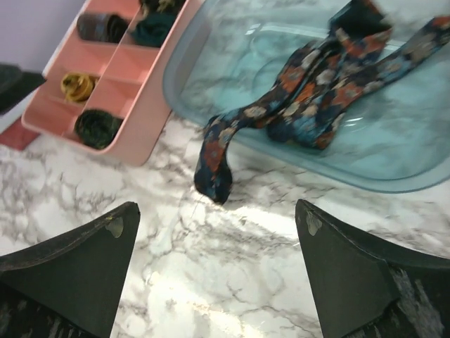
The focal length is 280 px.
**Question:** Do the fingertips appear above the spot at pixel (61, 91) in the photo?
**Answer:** no

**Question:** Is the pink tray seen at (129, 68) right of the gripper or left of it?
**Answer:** left

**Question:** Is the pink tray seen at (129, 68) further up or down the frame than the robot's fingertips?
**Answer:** up

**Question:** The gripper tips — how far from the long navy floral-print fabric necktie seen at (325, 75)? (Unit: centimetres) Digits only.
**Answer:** 27.0

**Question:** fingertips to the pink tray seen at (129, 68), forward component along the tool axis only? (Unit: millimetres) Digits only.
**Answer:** 364

